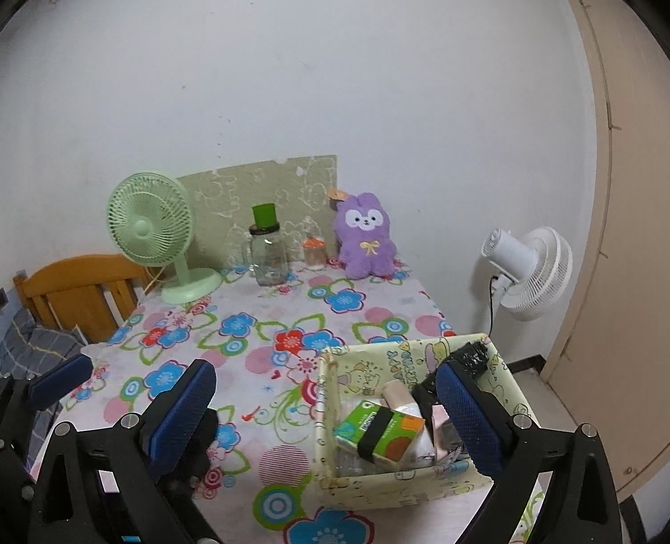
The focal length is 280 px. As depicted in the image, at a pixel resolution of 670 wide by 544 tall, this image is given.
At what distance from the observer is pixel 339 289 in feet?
2.002

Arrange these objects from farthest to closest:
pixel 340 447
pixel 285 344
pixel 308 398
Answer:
pixel 285 344, pixel 308 398, pixel 340 447

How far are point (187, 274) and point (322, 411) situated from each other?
0.575 meters

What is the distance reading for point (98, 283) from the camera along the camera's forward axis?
692 millimetres

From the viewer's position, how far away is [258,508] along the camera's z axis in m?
0.197

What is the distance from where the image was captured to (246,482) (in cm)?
22.5

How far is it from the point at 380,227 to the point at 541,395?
4.082ft

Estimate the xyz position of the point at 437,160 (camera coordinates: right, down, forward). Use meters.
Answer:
(0.290, -0.315, 0.692)

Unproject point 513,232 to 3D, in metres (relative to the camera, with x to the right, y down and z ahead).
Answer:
(0.619, -0.143, 0.801)

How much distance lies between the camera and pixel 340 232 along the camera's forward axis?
0.669m

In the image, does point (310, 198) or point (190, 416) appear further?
point (310, 198)

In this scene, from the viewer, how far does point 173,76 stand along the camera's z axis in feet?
1.674

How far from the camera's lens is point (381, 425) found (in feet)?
0.743

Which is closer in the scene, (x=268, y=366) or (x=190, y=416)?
(x=190, y=416)

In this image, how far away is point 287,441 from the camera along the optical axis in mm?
280

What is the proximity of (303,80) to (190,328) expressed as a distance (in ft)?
2.124

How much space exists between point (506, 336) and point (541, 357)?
41.3 centimetres

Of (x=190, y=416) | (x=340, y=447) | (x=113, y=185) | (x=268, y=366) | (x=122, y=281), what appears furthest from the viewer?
(x=122, y=281)

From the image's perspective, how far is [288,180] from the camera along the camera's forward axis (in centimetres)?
68.8

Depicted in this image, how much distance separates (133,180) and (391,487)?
24.82 inches

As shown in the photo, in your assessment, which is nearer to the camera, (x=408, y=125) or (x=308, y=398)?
(x=308, y=398)

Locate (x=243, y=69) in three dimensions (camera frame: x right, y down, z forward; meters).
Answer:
(-0.229, -0.529, 0.540)

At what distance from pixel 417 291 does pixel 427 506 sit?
44.5 centimetres
